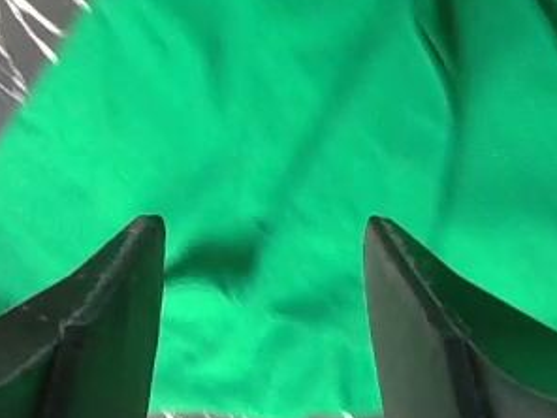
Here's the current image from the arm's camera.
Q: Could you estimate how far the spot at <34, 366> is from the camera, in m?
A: 0.077 m
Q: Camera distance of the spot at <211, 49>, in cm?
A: 25.0 cm
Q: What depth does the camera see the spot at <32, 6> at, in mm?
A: 316 mm
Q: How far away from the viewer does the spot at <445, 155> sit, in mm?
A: 222 mm
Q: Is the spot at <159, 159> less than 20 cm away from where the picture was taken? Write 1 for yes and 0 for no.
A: 0
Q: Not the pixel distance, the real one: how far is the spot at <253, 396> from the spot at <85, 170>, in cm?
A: 15.6 cm
